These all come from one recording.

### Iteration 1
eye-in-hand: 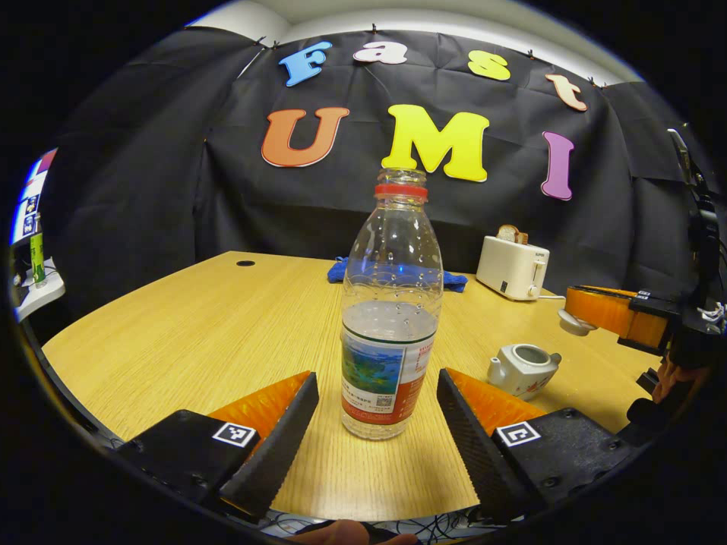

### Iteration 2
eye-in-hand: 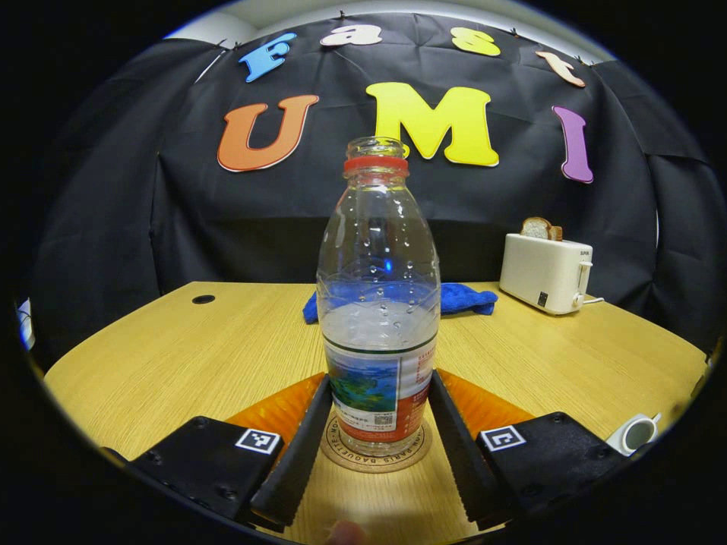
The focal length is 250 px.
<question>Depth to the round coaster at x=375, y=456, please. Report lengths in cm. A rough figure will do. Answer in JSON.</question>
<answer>{"answer_cm": 12}</answer>
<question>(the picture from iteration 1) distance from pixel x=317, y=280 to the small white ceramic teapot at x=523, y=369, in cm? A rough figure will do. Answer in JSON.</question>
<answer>{"answer_cm": 43}</answer>
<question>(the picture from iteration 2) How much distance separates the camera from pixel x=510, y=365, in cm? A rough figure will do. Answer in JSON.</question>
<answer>{"answer_cm": 22}</answer>
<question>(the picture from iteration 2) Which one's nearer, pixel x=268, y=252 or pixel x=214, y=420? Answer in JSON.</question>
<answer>{"answer": "pixel x=214, y=420"}</answer>
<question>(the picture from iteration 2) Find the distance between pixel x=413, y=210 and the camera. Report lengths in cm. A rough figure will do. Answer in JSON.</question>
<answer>{"answer_cm": 10}</answer>
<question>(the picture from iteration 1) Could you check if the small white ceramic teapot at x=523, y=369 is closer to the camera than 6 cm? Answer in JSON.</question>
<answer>{"answer": false}</answer>
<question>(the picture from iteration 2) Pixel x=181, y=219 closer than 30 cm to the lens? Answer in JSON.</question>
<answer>{"answer": false}</answer>
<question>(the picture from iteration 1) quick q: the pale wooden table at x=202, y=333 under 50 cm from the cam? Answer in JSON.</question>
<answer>{"answer": true}</answer>
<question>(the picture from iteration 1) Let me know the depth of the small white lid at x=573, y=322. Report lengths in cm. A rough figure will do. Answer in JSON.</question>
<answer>{"answer_cm": 14}</answer>
